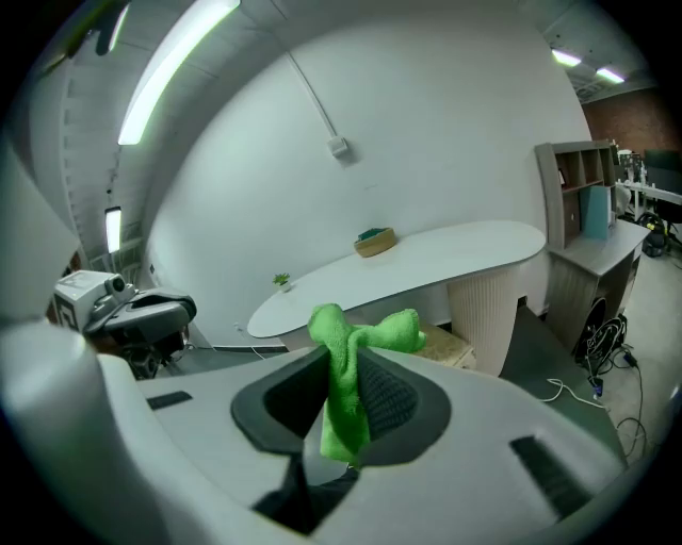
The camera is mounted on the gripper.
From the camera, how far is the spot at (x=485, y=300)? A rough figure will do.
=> 0.43 m
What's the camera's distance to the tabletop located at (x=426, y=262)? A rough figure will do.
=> 0.48 m
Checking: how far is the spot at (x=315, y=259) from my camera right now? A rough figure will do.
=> 1.03 m
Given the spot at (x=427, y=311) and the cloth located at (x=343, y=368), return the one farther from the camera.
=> the spot at (x=427, y=311)
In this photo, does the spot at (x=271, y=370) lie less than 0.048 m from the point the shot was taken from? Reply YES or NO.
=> NO
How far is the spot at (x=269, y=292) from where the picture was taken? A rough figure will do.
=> 1.26 m
